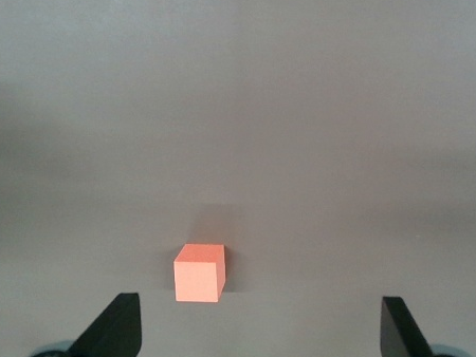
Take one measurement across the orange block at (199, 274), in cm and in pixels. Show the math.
Physical size ≈ 8.2 cm
Edges: (199, 244), (199, 301)
Size in pixels = 301 − 244 = 57 px
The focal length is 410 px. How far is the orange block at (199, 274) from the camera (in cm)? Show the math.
Distance = focal length × physical size ÷ size in pixels = 410 × 8.2 ÷ 57 = 59.0 cm
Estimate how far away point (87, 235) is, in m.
0.629
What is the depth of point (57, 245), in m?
0.634
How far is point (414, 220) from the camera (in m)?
0.610
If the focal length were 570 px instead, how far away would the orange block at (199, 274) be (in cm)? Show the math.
Distance = focal length × physical size ÷ size in pixels = 570 × 8.2 ÷ 57 = 82.0 cm
